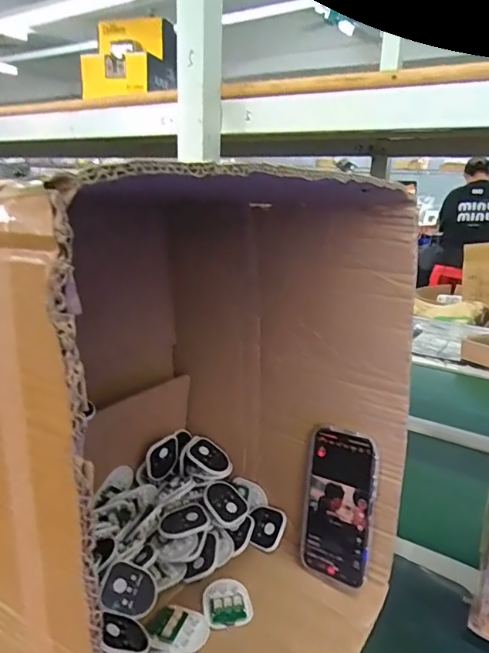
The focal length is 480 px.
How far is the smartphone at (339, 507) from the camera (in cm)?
53.5
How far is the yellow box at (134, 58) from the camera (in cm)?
79.5
